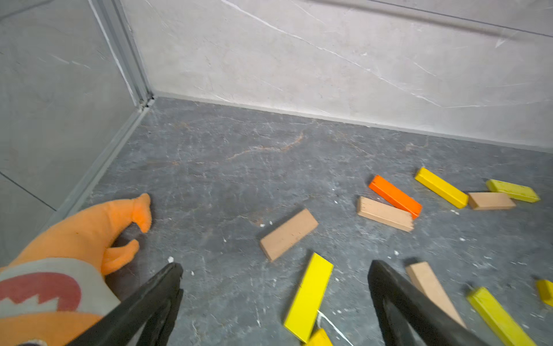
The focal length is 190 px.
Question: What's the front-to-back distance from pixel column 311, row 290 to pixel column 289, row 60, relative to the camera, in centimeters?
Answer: That's about 19.6 centimeters.

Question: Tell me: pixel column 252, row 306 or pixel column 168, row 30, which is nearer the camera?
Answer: Should be pixel column 252, row 306.

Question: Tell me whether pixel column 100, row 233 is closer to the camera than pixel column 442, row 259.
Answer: Yes.

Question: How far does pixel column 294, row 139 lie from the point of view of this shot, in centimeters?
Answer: It's roughly 42.4 centimeters from the lens.

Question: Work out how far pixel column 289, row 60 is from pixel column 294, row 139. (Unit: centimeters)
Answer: 17.0 centimeters or so.

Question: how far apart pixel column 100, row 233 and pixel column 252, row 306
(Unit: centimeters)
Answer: Best guess: 20.0 centimeters.

